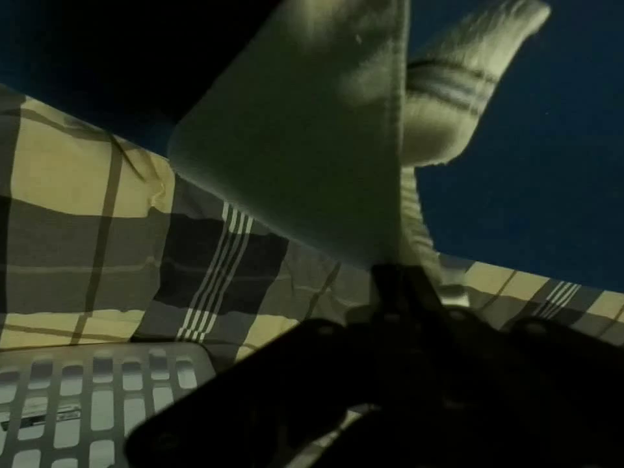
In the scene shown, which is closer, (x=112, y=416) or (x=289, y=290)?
(x=112, y=416)

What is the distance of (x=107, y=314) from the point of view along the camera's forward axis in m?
0.56

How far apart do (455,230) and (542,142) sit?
14.2 centimetres

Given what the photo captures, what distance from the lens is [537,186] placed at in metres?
0.58

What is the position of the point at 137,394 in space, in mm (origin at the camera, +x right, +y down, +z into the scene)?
(-201, 186, 550)

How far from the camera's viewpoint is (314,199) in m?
0.17

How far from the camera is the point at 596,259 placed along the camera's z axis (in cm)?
73.2

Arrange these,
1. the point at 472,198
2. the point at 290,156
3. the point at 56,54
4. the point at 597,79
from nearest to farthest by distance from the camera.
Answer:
the point at 290,156 → the point at 56,54 → the point at 597,79 → the point at 472,198

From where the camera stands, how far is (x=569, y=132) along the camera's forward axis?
1.725 feet

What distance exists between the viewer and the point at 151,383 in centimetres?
57.2

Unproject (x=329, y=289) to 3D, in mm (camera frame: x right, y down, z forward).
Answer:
(24, 77, 655)

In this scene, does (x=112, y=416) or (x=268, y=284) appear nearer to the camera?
(x=112, y=416)

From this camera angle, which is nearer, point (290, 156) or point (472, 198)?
point (290, 156)

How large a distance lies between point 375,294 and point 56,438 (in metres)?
0.46

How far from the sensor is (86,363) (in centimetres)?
57.3

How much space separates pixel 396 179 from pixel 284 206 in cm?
4.3

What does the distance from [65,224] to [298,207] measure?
1.156 feet

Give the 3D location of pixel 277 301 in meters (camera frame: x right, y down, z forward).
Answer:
(-0.046, 0.092, 0.643)

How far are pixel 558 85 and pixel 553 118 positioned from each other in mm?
41

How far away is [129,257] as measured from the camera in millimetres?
499

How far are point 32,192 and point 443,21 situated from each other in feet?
1.26

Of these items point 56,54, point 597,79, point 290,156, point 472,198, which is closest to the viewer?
point 290,156

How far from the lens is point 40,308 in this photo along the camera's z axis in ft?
1.66
